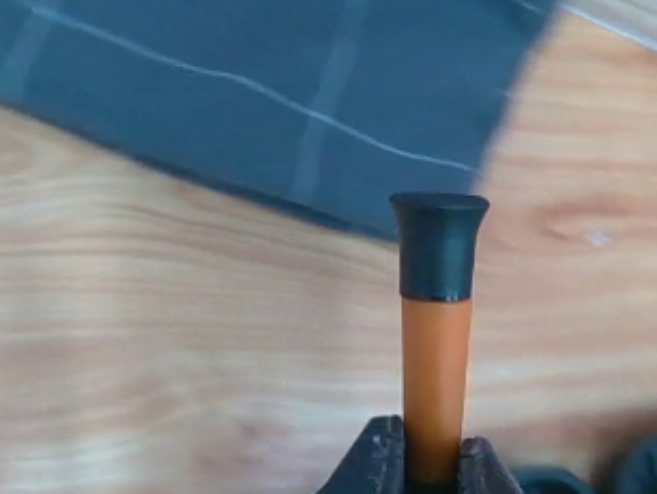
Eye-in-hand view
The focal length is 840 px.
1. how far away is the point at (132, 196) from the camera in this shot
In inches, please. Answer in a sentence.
The point at (132, 196) is at a depth of 12.5 inches.
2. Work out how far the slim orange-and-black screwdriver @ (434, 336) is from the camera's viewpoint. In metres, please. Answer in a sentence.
Along the camera's viewing axis, the slim orange-and-black screwdriver @ (434, 336) is 0.131 metres out.
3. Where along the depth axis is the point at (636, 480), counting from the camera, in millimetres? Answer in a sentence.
The depth of the point at (636, 480) is 345 millimetres.
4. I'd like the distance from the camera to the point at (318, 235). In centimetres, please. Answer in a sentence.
The distance between the lens and the point at (318, 235) is 33.5 centimetres.
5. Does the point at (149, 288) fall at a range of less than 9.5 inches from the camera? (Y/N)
N
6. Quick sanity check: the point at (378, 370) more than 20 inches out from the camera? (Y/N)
N
